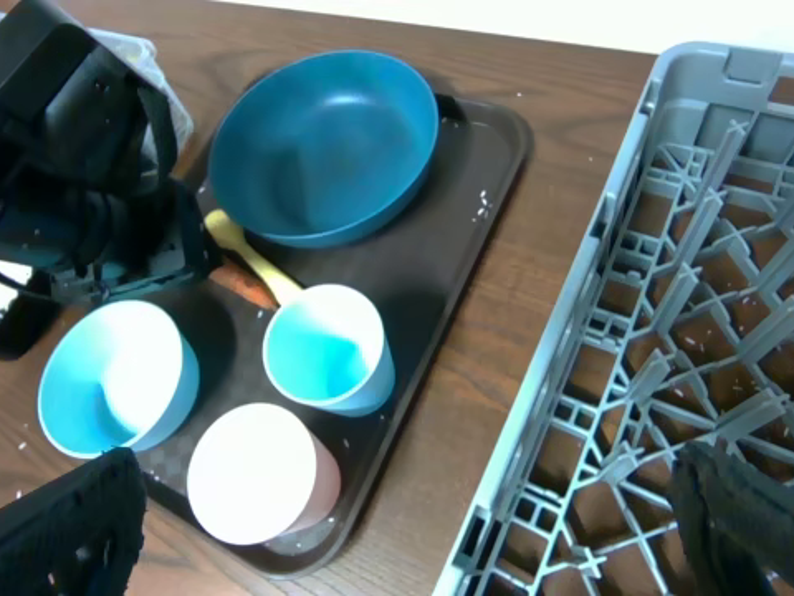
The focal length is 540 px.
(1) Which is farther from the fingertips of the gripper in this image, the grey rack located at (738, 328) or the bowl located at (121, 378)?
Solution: the bowl
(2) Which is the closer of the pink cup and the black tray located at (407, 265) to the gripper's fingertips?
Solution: the pink cup
